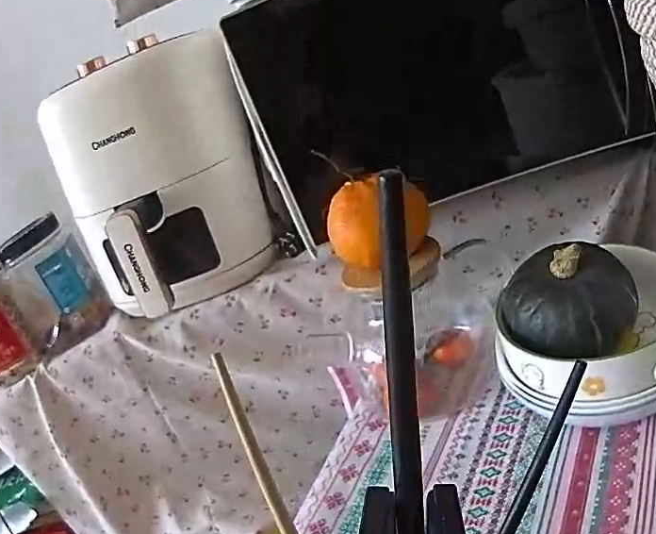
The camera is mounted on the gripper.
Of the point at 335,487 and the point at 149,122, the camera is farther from the point at 149,122.
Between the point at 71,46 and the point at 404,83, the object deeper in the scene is the point at 71,46.
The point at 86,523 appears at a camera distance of 28.1 inches.
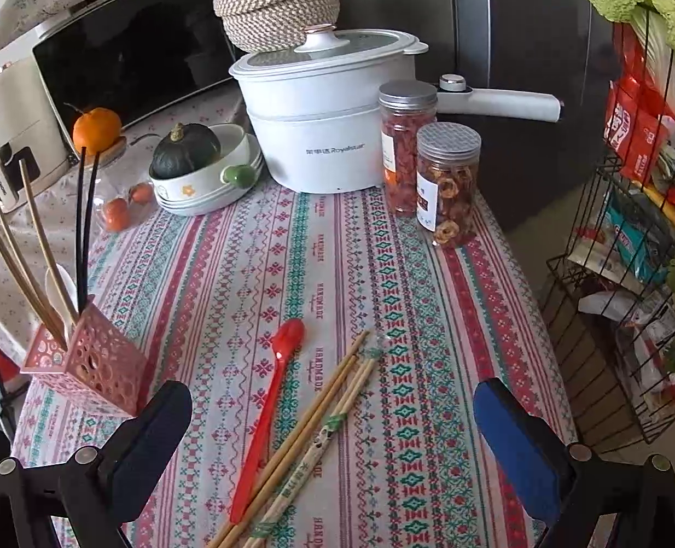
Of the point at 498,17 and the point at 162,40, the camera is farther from the point at 162,40.
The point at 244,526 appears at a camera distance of 7.1 inches.
